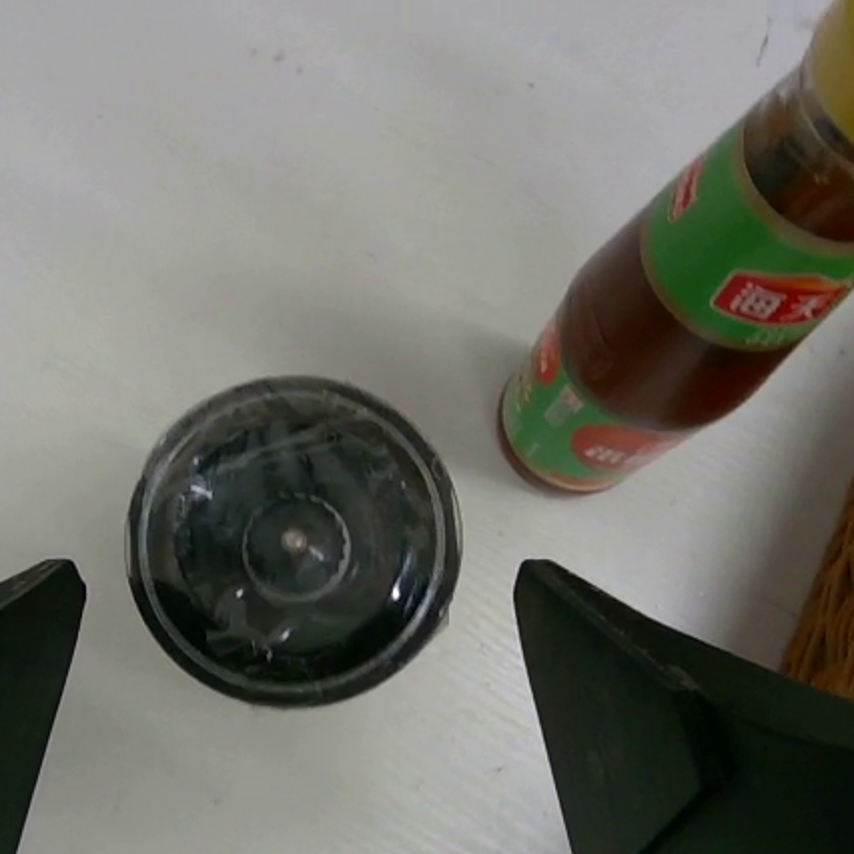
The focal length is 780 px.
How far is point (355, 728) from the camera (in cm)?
26.5
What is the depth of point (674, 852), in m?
0.082
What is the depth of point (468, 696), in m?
0.266
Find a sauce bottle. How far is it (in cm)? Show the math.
Pixel: (742, 255)
Opposite edges: (681, 172), (829, 314)
Size in the image = √((829 − 681)² + (314 − 172)²) = 205 px
Real size ≈ 3.9 cm
Depth = focal length × real size ÷ size in the image = 780 × 3.9 ÷ 205 = 14.8 cm
